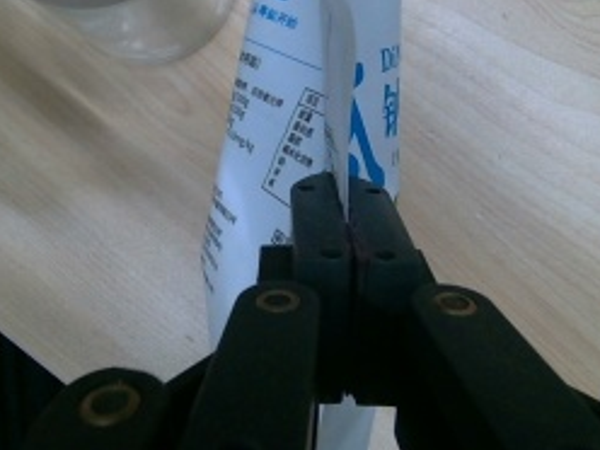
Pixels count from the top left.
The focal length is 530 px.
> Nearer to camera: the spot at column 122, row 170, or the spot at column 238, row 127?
the spot at column 238, row 127
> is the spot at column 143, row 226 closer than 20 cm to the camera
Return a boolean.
false
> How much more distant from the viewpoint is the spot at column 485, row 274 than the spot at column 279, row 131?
12.1 cm
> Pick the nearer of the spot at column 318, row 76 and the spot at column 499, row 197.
the spot at column 318, row 76
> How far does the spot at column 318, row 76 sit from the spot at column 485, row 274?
16.1 cm
